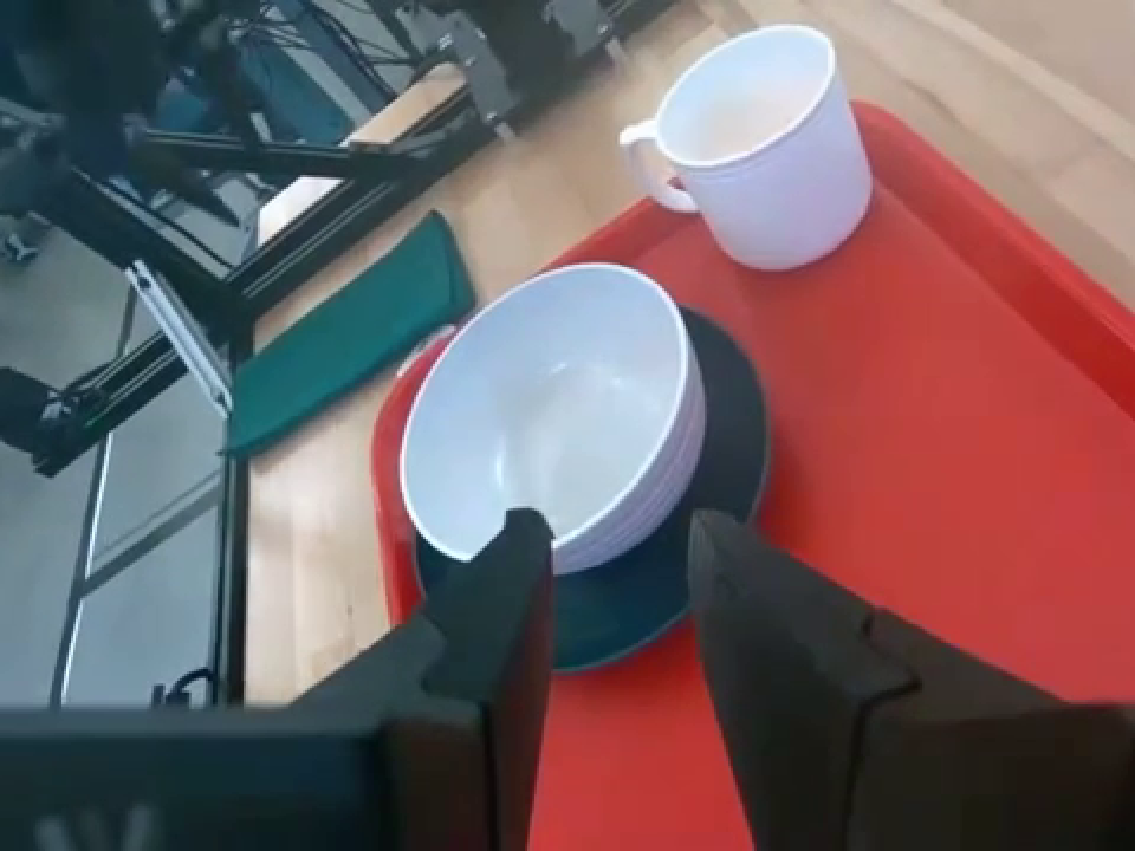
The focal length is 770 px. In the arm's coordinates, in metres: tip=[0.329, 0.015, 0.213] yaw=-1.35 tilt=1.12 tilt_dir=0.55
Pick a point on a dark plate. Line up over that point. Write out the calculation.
Dark plate: pixel (729, 462)
Where the gripper would land: (953, 819)
Error right in the picture ≈ -0.045 m
Error up in the picture ≈ 0.138 m
Picture right, in the arm's axes = (cos(yaw), sin(yaw)) = (cos(-1.35), sin(-1.35)) = (0.219, -0.976)
Picture up, in the arm's axes = (-sin(yaw), cos(yaw)) = (0.976, 0.219)
Move = error right × picture right + error up × picture up = -0.045 × (0.219, -0.976) + 0.138 × (0.976, 0.219) = (0.125, 0.074) m
Goal = tip + move = (0.329, 0.015) + (0.125, 0.074) = (0.454, 0.089) m
Distance to move = √(0.125² + 0.074²) = 0.145 m
Already lined up (within 0.02 m)? 0.145 ≥ 0.02, so no
